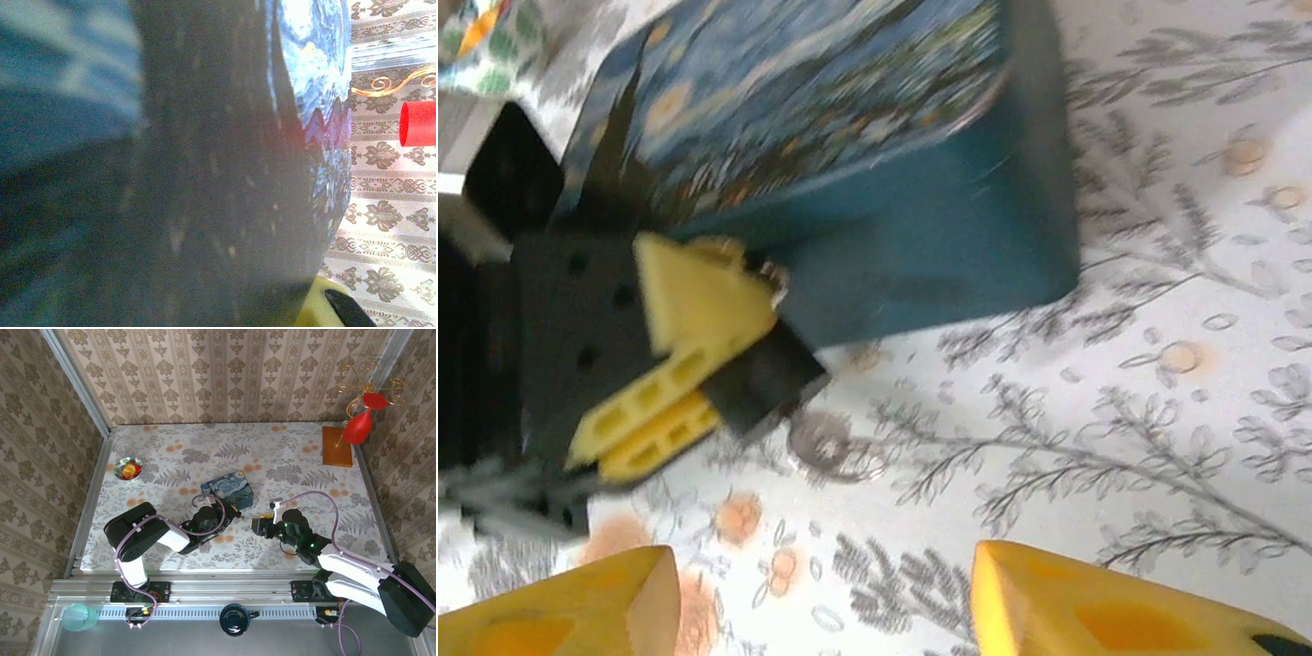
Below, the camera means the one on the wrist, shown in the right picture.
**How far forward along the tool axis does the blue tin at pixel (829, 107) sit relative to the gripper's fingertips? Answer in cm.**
9.2 cm

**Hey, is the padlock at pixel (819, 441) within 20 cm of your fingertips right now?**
yes

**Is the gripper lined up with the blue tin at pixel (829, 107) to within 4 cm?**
no

